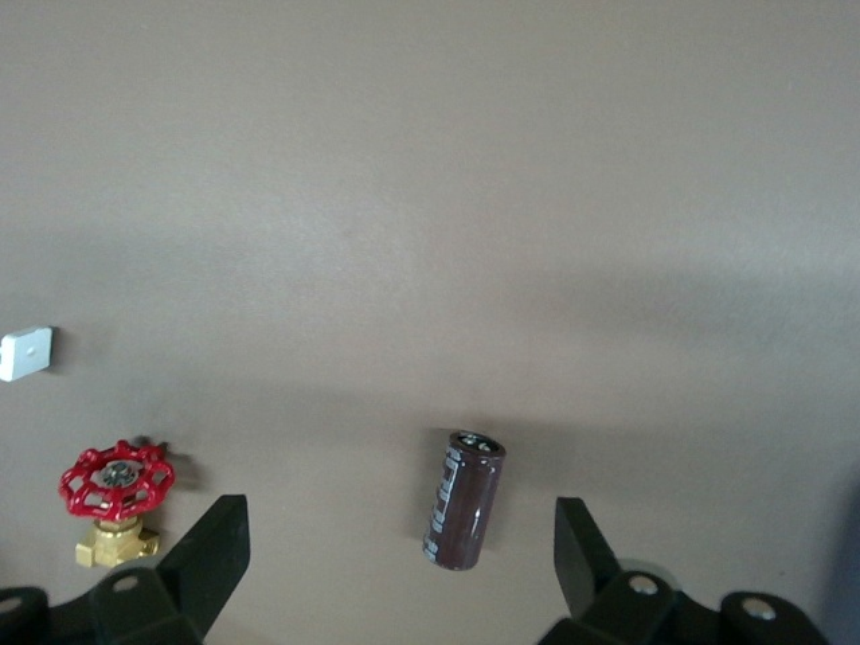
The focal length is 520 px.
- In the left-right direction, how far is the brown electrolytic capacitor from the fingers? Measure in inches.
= 1.0 right
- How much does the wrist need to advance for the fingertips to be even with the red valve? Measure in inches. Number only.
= 3.8
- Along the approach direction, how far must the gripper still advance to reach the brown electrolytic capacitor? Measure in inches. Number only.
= 3.3
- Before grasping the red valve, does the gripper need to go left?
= yes
